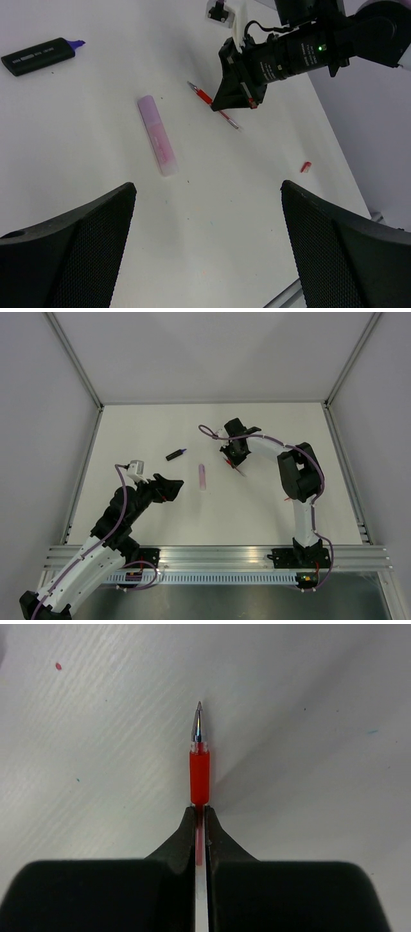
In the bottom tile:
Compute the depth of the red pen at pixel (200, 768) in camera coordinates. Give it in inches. 5.1in
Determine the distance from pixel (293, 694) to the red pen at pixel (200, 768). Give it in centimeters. 5.7cm
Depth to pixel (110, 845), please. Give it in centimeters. 16.8cm
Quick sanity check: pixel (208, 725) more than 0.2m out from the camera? nope
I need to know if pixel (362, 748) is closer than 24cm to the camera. yep
